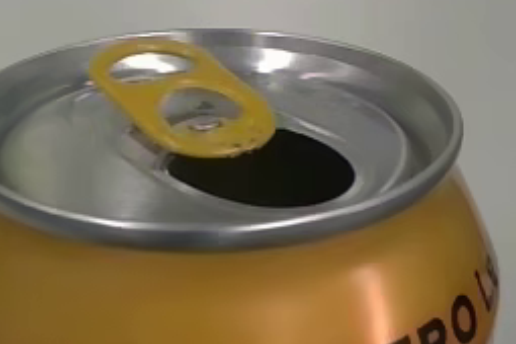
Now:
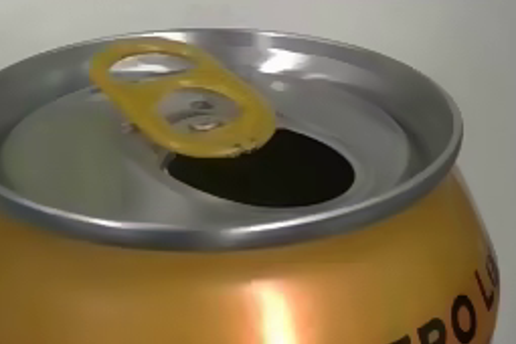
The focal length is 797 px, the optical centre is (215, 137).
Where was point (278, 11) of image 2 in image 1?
out of view
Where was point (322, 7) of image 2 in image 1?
out of view
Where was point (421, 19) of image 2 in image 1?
out of view
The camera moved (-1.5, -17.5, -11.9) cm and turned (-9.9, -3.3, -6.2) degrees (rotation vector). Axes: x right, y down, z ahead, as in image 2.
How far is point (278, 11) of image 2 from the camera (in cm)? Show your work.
Match in image 1: out of view, so can't triangulate
Depth by eye ≈ 43.9 cm
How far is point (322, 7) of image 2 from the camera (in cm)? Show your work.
Match in image 1: out of view, so can't triangulate
Depth by eye ≈ 44.2 cm
